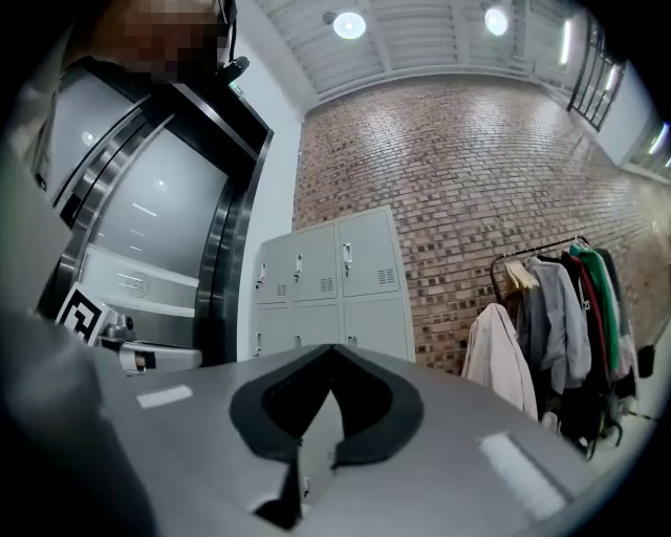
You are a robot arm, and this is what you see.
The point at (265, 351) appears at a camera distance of 829 millimetres.
